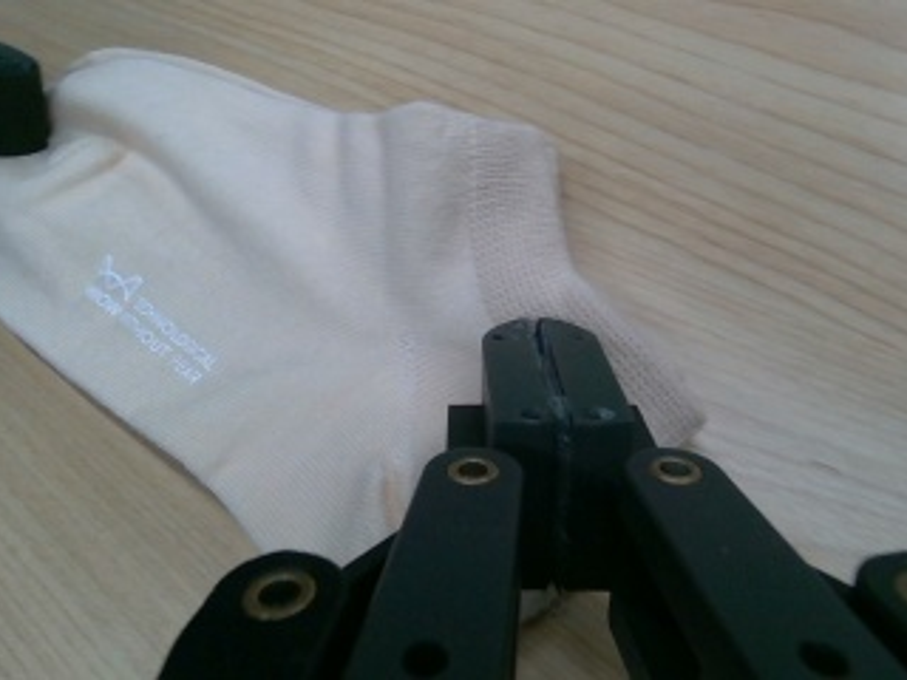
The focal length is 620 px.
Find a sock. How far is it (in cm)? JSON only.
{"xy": [256, 256], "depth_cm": 13.0}
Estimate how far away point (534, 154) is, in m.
0.114
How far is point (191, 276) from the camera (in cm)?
13.5
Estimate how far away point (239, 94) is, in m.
0.162
